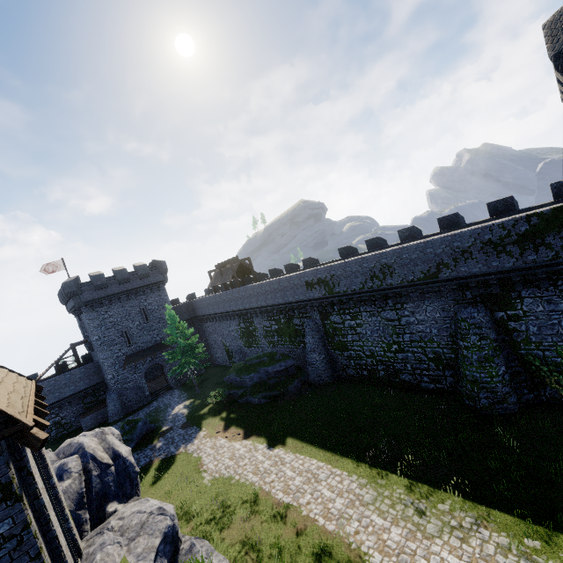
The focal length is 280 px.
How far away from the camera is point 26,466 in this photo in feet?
19.3

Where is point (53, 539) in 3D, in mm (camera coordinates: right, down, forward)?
(-4834, 5467, 5961)

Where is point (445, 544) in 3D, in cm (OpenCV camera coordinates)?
(592, 947, 1016)

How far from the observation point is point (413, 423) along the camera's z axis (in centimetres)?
1667

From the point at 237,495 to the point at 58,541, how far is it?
11350mm

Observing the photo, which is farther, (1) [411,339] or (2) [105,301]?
(2) [105,301]

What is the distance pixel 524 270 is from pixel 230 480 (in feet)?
65.5

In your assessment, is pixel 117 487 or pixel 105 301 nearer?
pixel 117 487

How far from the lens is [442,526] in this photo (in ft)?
35.3

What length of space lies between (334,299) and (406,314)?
578 cm

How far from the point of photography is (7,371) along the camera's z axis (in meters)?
9.33

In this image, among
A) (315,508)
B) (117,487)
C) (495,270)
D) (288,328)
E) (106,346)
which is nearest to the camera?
(117,487)

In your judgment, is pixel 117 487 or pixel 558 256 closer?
pixel 117 487

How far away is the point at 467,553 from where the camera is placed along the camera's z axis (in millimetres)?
9672

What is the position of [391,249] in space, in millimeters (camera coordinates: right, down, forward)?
(7378, -2146, 18812)

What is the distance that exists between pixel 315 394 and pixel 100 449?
622 inches

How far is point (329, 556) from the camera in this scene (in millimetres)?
10883

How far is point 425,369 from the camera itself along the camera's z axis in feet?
65.5

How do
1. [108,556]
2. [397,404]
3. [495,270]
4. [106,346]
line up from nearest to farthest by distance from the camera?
1. [108,556]
2. [495,270]
3. [397,404]
4. [106,346]

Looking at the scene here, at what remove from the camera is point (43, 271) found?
36.4m

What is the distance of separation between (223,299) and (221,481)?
72.9ft

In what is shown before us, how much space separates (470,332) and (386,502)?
1004 cm

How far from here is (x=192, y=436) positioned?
23.4 meters
